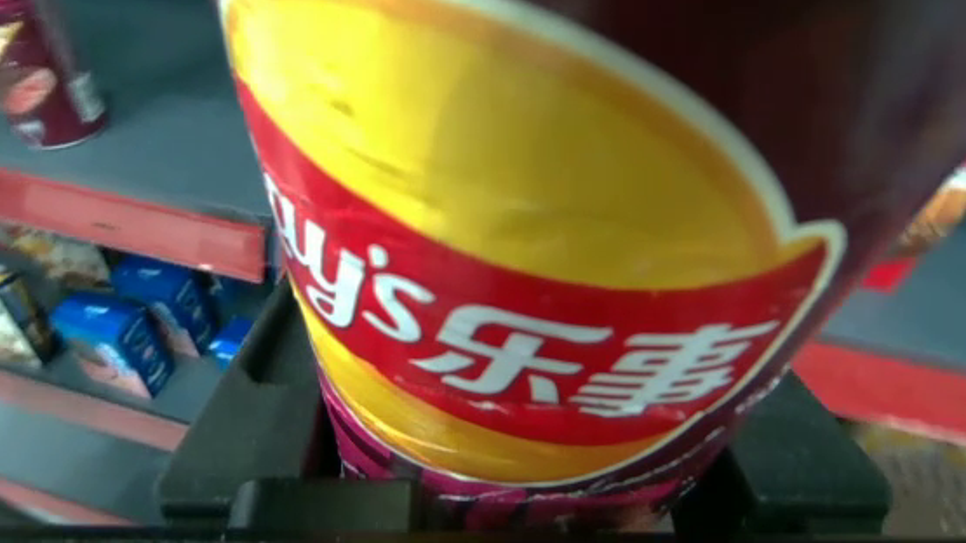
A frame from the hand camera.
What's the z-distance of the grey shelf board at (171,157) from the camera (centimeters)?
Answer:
about 45.5 cm
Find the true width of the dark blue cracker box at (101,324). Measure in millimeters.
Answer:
about 154 mm
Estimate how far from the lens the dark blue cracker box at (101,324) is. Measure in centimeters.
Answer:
about 66.5 cm
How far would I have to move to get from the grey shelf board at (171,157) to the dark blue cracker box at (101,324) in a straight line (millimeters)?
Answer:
about 327 mm
